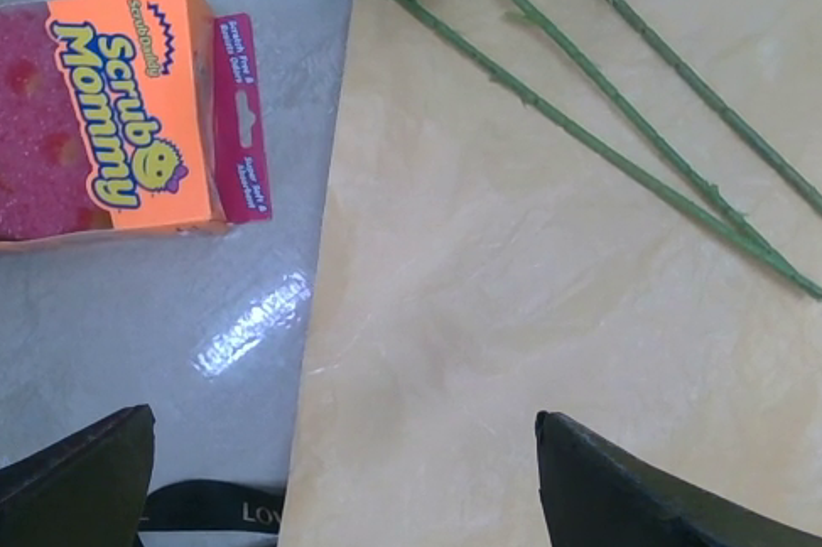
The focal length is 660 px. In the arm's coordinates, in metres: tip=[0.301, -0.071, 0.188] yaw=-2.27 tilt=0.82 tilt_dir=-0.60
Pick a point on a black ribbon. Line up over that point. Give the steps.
Black ribbon: at (189, 503)
Spot straight below the gripper: (395, 353)
Offset right in the image ~ -0.103 m
Offset up in the image ~ -0.076 m
Image right, in the arm's axes = (cos(yaw), sin(yaw)) = (cos(-2.27), sin(-2.27)) = (-0.644, -0.765)
Image up, in the arm's axes = (-sin(yaw), cos(yaw)) = (0.765, -0.644)
Move = offset right * image right + offset up * image up = -0.103 * (-0.644, -0.765) + (-0.076) * (0.765, -0.644) = (0.008, 0.128) m
New position = tip + move = (0.301, -0.071) + (0.008, 0.128) = (0.309, 0.057) m
Distance to move = sqrt(0.008**2 + 0.128**2) = 0.128 m
Lined up to begin with (within 0.02 m)? 0.128 >= 0.02, so no
